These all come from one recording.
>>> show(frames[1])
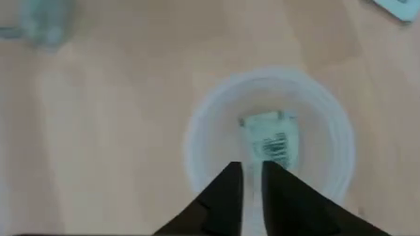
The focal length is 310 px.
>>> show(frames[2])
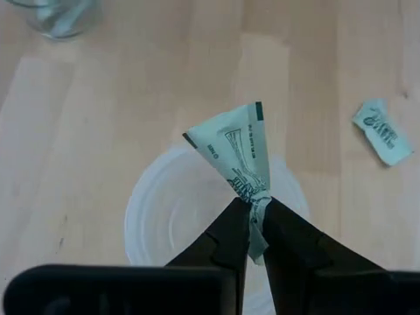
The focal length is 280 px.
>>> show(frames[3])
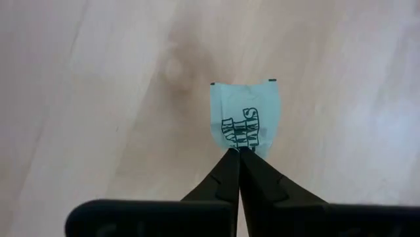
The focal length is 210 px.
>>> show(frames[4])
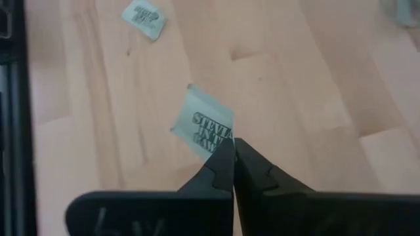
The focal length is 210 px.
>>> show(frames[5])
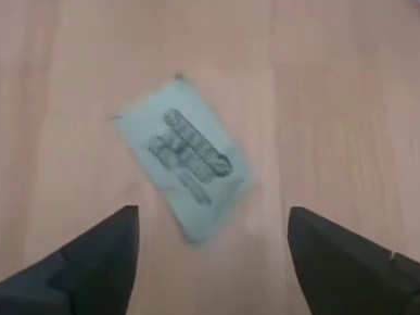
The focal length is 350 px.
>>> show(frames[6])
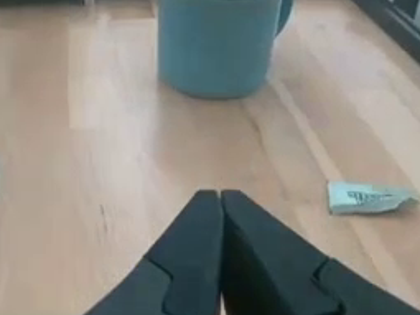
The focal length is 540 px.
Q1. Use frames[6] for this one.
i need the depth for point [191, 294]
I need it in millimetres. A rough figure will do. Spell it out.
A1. Sixty-five millimetres.

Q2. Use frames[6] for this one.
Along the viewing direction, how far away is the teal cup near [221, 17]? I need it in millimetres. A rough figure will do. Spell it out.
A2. Three hundred ninety-eight millimetres.

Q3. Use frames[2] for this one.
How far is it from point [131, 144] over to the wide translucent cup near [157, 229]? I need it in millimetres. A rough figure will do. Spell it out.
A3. Seventy-three millimetres.

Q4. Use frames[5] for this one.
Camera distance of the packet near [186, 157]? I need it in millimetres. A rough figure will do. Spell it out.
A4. One hundred thirty-six millimetres.

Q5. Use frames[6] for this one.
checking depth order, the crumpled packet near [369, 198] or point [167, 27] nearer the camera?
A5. The crumpled packet near [369, 198].

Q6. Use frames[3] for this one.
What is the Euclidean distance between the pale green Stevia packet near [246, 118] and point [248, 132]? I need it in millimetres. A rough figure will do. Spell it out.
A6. Seven millimetres.

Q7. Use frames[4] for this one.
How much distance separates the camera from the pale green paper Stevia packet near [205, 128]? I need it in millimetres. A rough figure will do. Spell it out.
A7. One hundred nine millimetres.

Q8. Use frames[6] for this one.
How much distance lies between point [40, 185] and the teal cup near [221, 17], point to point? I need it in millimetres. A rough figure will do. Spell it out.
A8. One hundred eighty millimetres.

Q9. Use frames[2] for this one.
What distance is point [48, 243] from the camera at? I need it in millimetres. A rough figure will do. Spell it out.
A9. Two hundred one millimetres.

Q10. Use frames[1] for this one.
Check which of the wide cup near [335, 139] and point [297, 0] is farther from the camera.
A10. Point [297, 0].

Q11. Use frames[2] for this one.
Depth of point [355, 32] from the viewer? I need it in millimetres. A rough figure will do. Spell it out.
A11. Two hundred seventy-five millimetres.

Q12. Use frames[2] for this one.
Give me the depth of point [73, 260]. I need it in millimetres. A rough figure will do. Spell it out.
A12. One hundred ninety-eight millimetres.

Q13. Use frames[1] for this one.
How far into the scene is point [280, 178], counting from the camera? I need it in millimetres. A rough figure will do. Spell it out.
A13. Eighty-eight millimetres.

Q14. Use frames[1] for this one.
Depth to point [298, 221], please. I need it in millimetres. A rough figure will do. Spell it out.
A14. Sixty-four millimetres.

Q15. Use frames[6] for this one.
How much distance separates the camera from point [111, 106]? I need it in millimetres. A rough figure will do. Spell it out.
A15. Four hundred thirty-one millimetres.

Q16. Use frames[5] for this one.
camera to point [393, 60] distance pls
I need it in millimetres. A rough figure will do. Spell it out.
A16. One hundred sixty-three millimetres.

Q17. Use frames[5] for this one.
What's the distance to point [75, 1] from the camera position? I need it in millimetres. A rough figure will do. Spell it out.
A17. One hundred fifty-eight millimetres.

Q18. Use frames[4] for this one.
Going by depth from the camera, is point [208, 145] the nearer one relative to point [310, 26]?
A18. Yes.

